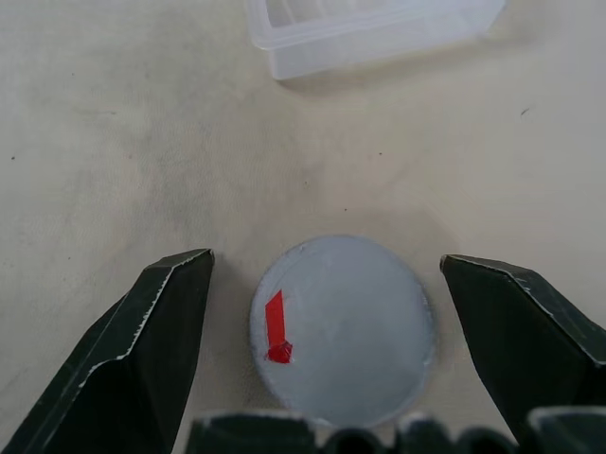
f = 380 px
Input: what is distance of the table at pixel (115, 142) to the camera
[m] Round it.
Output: About 0.12m.
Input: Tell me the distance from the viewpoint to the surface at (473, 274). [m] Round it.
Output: About 0.08m.
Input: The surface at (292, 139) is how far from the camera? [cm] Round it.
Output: About 13cm.
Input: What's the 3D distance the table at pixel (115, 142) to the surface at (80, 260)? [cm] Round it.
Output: About 4cm.
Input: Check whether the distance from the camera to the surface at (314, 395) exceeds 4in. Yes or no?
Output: No.
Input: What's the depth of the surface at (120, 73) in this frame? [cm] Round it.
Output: About 14cm.
